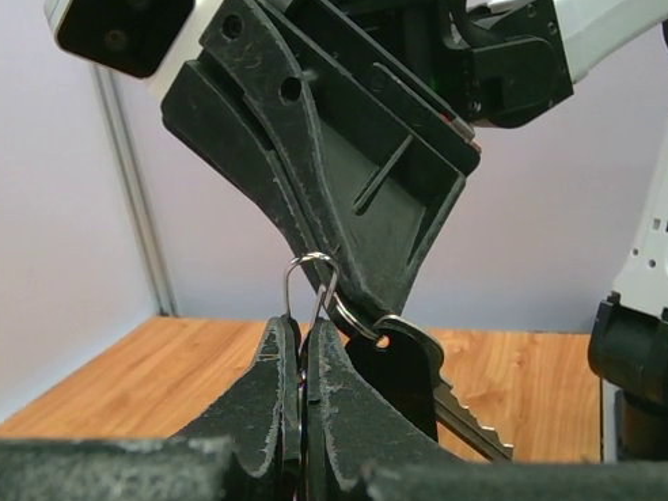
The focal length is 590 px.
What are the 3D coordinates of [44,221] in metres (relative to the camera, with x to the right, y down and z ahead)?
(-0.425, -0.042, 0.839)

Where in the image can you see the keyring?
(308, 265)

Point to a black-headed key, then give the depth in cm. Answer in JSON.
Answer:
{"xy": [407, 367], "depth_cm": 14.2}

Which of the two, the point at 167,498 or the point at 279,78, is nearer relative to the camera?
the point at 167,498

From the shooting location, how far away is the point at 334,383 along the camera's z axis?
0.100 m

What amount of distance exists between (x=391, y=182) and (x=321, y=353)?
0.090 meters

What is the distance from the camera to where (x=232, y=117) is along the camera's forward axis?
0.638 ft

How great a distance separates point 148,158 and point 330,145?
861 mm

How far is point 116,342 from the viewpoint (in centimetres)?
93.0

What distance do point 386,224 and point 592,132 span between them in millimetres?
640

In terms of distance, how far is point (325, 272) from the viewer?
6.04 inches

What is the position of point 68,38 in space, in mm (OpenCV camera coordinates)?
(-96, -77, 209)

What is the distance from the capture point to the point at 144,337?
36.93 inches

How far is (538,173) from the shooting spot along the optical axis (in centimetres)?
76.1

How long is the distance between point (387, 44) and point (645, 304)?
30.4 centimetres

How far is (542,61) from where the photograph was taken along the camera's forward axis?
0.295 metres

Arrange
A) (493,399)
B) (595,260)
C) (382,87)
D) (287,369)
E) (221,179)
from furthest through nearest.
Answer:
(221,179)
(595,260)
(493,399)
(382,87)
(287,369)

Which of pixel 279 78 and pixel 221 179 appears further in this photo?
pixel 221 179

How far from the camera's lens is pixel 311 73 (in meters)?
0.195
